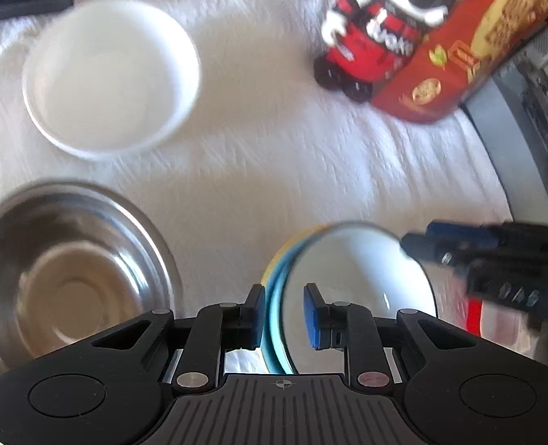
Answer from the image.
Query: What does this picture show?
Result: It shows a close view from above of several bowls and a red and orange object on a light surface, with black gripper parts in the foreground.
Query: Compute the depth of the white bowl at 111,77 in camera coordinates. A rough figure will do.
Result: about 26 cm
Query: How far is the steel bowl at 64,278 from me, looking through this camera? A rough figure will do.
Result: about 20 cm
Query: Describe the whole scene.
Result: A pale surface holds a white round object at the top left, a metal bowl at the left and a group of nested bowls near the middle. A red and orange object with dark round parts is at the top right. Black gripper parts reach in from the bottom and the right side.
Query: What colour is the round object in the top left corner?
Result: White
